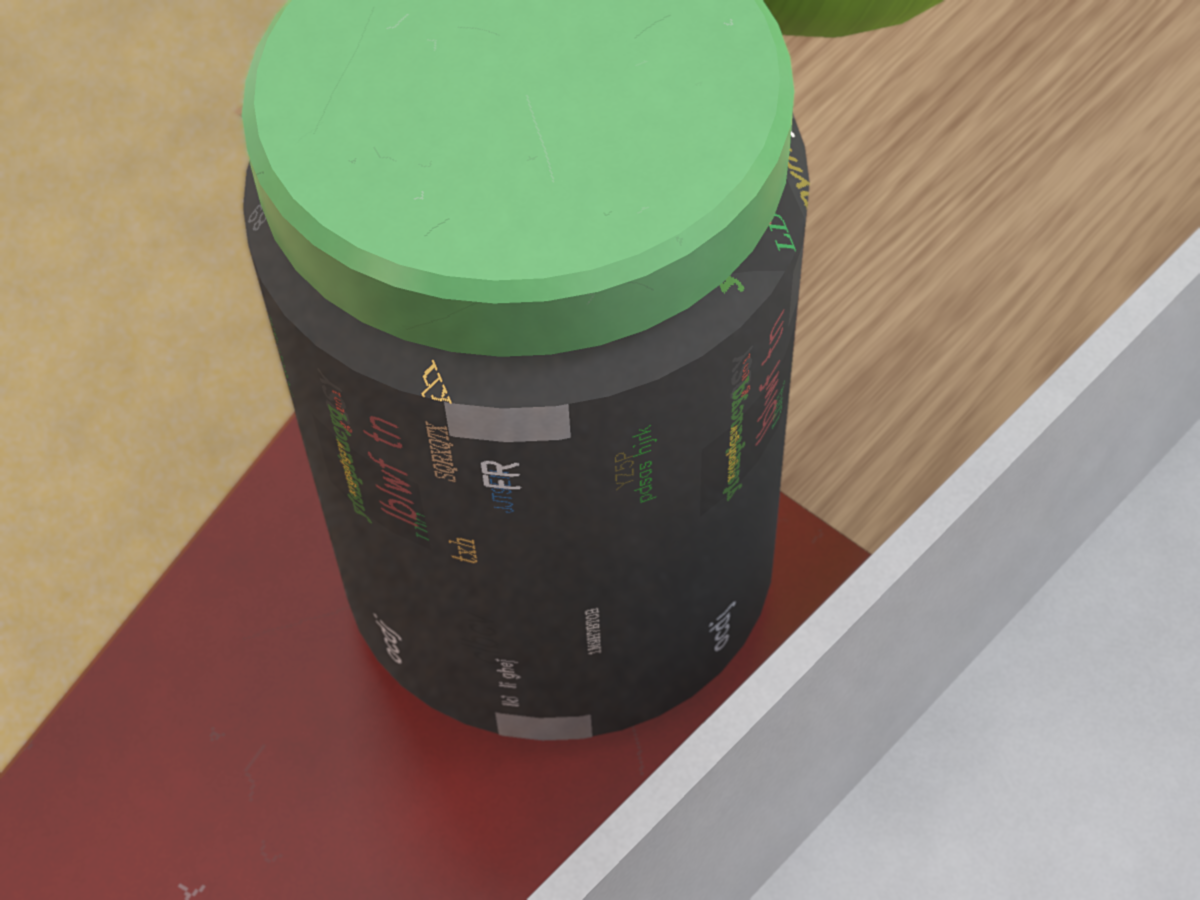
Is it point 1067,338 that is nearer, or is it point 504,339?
point 504,339

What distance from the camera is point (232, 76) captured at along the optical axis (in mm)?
1359

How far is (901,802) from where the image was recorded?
32.6cm

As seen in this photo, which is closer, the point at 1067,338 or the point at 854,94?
the point at 1067,338

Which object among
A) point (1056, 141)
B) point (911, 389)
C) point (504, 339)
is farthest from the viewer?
point (1056, 141)

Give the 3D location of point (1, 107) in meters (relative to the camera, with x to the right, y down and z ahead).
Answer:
(-0.425, -0.243, 1.348)

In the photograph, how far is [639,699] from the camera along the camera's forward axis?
324 millimetres

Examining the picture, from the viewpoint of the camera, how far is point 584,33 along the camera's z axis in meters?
0.257

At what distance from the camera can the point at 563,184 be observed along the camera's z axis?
9.52 inches

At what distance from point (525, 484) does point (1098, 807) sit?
127mm

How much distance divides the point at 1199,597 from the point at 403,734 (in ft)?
0.481

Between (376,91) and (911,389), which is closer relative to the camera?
(376,91)

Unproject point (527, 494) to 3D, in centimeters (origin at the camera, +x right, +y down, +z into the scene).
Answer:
(-1.0, 0.6, 26.5)

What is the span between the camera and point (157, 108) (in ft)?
4.406

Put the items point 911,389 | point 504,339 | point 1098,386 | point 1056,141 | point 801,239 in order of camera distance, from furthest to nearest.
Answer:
point 1056,141, point 911,389, point 1098,386, point 801,239, point 504,339

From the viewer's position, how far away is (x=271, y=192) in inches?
9.62

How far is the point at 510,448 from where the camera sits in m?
0.255

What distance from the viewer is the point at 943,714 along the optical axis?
335 millimetres

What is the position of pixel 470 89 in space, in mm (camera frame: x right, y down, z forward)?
(-17, -48, 252)

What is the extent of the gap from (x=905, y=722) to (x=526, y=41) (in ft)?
0.458

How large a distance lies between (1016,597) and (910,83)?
0.139 m

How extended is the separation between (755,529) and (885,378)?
0.082 m

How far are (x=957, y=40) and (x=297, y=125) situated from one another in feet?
0.736
